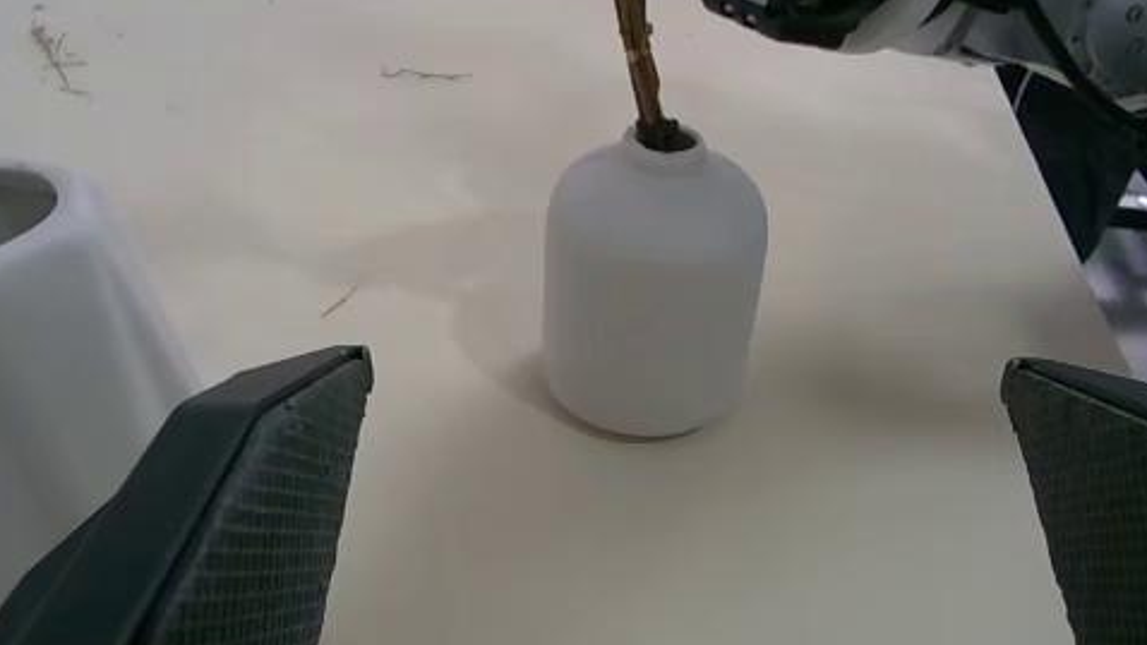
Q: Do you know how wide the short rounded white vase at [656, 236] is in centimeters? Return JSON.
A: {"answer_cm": 6.6}
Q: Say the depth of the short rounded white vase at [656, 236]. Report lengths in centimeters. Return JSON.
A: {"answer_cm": 27.5}
